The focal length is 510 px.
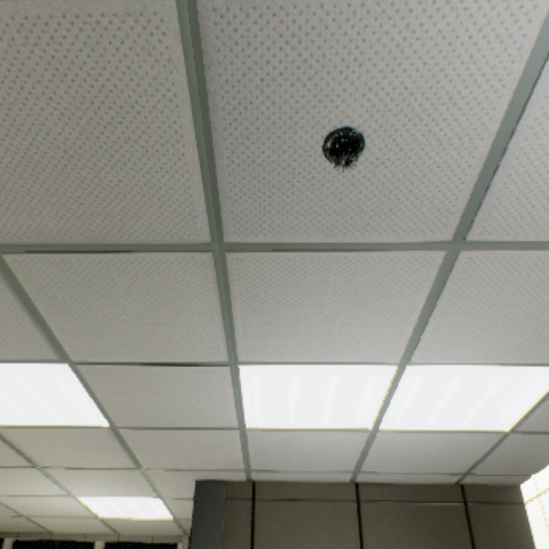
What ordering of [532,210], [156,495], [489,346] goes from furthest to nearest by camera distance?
1. [156,495]
2. [489,346]
3. [532,210]

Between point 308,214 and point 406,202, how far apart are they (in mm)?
375

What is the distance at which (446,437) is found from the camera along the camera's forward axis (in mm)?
3830

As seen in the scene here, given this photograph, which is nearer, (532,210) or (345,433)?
(532,210)

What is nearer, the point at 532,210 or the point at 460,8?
the point at 460,8

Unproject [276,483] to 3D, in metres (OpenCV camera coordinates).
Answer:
(0.02, 2.05, 4.72)

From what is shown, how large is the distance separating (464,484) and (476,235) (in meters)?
3.51

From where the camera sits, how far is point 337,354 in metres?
2.90

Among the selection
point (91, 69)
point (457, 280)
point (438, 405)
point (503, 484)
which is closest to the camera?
point (91, 69)

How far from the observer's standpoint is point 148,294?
8.08 feet

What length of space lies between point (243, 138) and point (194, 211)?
15.3 inches

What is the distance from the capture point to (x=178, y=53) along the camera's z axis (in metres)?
1.59

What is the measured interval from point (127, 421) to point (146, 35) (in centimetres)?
284

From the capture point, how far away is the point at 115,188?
1.97 metres

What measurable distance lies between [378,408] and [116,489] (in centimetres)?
317

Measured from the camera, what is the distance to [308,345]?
282 cm

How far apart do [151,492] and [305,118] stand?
4.62 m

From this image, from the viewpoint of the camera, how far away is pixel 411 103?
5.67ft

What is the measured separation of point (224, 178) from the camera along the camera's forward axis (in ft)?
6.36

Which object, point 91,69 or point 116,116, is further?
point 116,116

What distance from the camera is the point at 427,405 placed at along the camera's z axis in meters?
3.40

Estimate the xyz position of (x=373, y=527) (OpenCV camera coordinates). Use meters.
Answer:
(0.92, 2.36, 4.46)

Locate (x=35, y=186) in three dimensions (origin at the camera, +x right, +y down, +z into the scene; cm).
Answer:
(-91, -32, 196)
